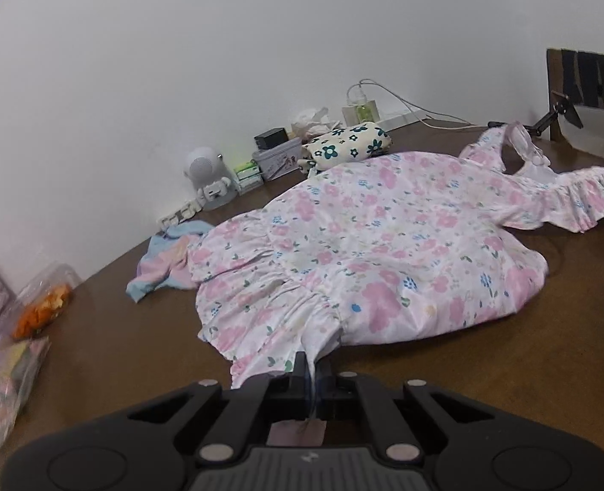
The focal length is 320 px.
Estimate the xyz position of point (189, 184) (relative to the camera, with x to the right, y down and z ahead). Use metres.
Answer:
(-0.253, -0.142, 0.676)

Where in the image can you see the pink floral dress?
(375, 249)

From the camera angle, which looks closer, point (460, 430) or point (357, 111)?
point (460, 430)

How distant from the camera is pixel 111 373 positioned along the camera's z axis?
0.30 meters

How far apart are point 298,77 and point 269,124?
0.13 m

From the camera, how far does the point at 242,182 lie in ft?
2.15

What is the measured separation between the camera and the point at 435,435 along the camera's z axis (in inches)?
2.45

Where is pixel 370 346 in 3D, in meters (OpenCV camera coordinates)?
(0.048, 0.070, 0.210)

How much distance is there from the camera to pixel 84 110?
0.53 metres

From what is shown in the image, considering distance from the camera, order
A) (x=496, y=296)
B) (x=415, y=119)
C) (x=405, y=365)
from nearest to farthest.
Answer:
(x=496, y=296), (x=405, y=365), (x=415, y=119)

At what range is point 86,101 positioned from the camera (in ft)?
1.72

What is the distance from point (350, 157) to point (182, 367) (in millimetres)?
416

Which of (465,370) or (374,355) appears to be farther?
(374,355)

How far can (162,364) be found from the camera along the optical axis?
11.22 inches

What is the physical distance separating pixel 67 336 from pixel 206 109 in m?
0.53

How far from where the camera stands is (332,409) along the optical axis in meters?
0.10

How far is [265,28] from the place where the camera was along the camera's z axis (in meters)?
0.59

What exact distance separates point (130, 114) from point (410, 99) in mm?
691
